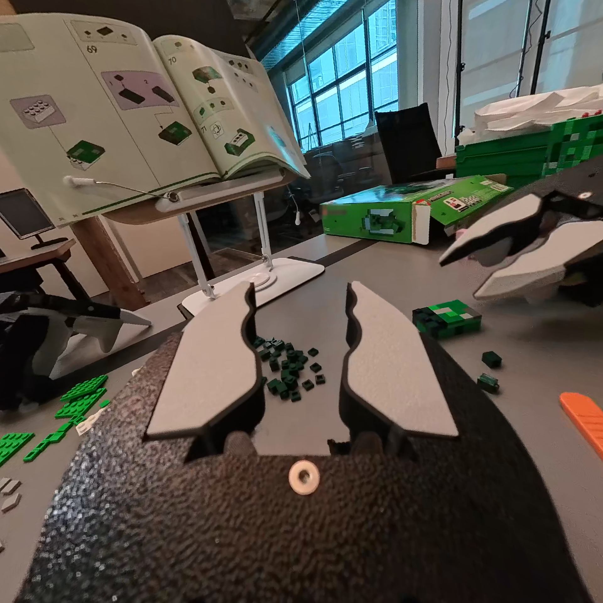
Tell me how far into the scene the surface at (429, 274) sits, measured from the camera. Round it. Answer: The picture puts the surface at (429, 274) at a depth of 35 cm.
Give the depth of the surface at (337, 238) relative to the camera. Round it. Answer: The surface at (337, 238) is at a depth of 61 cm.
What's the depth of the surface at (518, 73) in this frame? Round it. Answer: The picture puts the surface at (518, 73) at a depth of 297 cm.
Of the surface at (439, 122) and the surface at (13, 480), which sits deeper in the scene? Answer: Comparing the surface at (439, 122) with the surface at (13, 480), the object at greater depth is the surface at (439, 122).
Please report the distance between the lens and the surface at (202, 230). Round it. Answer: The surface at (202, 230) is at a depth of 364 cm.
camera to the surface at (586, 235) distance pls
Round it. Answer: The surface at (586, 235) sits 18 cm from the camera.
